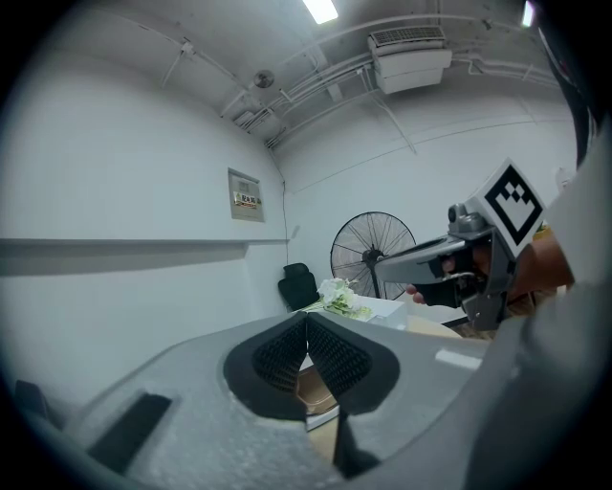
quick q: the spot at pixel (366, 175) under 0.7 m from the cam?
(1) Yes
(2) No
2
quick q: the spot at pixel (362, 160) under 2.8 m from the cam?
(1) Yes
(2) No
1
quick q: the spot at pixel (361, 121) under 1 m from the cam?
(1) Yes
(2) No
2
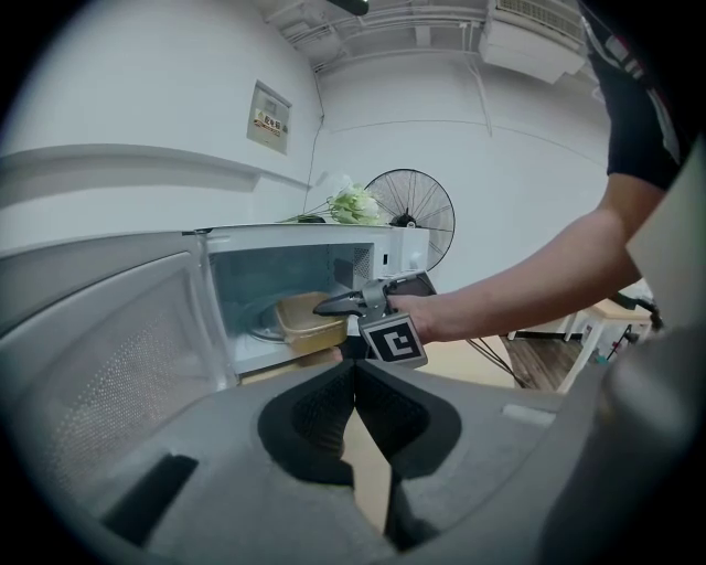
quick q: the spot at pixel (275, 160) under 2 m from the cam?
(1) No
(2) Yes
2
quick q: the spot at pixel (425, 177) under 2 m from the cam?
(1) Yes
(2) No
1
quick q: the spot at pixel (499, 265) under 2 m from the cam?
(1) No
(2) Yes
2
